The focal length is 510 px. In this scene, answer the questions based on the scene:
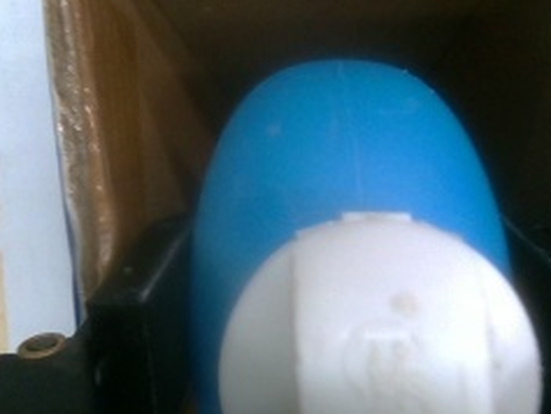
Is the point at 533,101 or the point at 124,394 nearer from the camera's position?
the point at 124,394

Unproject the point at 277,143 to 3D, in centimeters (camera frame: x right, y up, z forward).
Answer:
(0.0, 1.1, 8.4)

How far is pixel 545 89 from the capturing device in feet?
0.36

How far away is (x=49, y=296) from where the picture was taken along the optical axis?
25.6 centimetres

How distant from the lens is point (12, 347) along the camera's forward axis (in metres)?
0.26

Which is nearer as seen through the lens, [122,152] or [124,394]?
[124,394]

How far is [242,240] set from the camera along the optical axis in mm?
80

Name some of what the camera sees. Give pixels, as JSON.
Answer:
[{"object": "blue-and-white bottle", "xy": [352, 301]}]

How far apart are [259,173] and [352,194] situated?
0.054ft

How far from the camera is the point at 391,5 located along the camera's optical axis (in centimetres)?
13.5

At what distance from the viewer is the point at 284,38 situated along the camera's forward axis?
150mm

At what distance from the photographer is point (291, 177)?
0.08 metres

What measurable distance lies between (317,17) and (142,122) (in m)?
0.06

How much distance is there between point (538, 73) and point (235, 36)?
7.9 cm

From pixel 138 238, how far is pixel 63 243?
18.9cm

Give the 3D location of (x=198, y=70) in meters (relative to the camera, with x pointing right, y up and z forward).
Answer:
(-0.023, 0.042, 0.158)

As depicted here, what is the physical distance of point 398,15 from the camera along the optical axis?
140 mm

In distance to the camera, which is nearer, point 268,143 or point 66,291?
point 268,143
